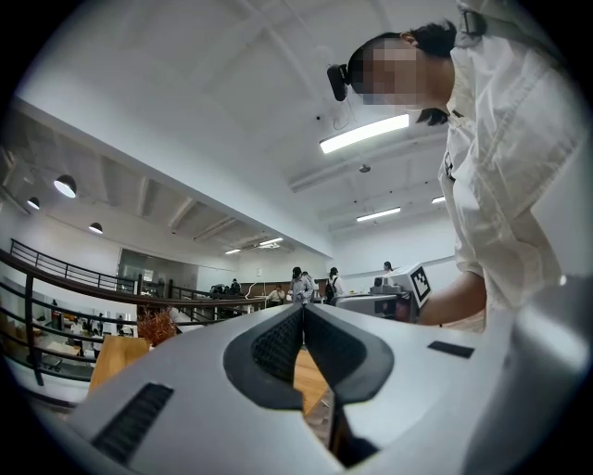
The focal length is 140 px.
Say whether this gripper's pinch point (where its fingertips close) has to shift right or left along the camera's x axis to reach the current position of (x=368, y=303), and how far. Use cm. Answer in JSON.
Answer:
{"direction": "right", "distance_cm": 9.3}

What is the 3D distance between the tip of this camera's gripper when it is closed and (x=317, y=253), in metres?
4.272

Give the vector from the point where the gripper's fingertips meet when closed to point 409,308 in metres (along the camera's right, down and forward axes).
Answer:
(0.167, 0.061, 0.065)

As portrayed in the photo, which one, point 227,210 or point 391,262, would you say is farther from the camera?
point 391,262

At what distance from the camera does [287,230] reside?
2.940 meters

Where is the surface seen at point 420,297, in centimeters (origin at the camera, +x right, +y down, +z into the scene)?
(20.6, 10.3, 18.3)

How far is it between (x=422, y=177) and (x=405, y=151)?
1351mm

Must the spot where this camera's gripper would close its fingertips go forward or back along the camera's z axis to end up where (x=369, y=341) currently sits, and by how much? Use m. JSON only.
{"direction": "back", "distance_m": 0.060}

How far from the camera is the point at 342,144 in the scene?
165.3 cm

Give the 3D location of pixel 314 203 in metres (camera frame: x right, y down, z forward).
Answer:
(0.480, -1.017, 4.211)

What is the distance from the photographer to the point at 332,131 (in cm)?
225.7

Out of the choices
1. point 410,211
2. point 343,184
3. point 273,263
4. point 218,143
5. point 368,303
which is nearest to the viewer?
point 368,303

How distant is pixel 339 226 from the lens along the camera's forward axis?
5.238 meters

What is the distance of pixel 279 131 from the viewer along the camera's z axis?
7.374 ft

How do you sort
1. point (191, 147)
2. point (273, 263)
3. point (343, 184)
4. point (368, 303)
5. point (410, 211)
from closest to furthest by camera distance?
point (368, 303)
point (191, 147)
point (343, 184)
point (410, 211)
point (273, 263)

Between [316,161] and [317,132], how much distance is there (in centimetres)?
70.4

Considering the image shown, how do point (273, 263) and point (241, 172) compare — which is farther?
point (273, 263)

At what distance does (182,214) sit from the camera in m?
4.141

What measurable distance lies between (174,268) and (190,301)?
17.938ft

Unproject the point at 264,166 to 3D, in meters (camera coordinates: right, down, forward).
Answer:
(-0.705, -1.442, 2.654)

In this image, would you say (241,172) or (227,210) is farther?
(241,172)

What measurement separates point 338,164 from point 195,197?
272.1 cm

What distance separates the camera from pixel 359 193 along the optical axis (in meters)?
3.704

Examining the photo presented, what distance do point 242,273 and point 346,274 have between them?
15.273 feet

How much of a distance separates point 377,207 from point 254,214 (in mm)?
3957

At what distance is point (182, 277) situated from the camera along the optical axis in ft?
15.987

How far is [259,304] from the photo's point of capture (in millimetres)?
1957
